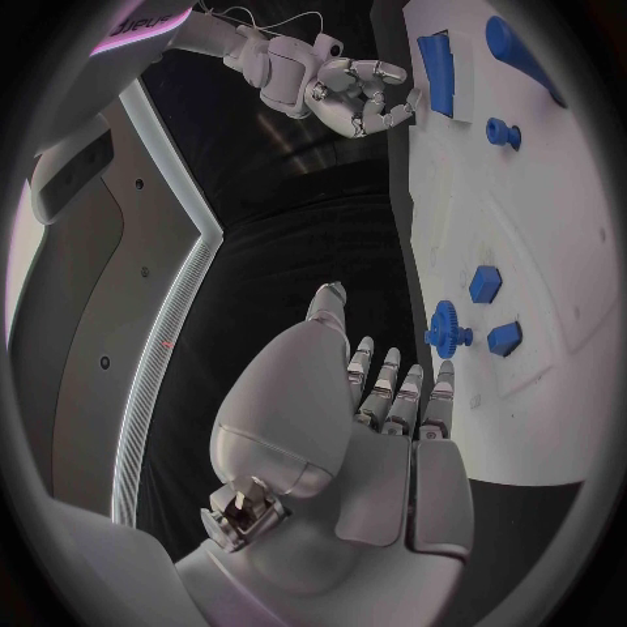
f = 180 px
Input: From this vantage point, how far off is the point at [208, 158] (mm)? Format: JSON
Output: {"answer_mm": 1095}
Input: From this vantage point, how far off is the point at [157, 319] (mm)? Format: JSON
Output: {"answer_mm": 998}
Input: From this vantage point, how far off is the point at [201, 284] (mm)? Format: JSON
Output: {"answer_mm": 1276}
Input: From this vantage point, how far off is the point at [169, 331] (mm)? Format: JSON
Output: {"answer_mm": 1040}
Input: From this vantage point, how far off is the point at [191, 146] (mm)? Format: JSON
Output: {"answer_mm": 1007}
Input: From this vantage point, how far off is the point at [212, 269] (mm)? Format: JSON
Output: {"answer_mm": 1320}
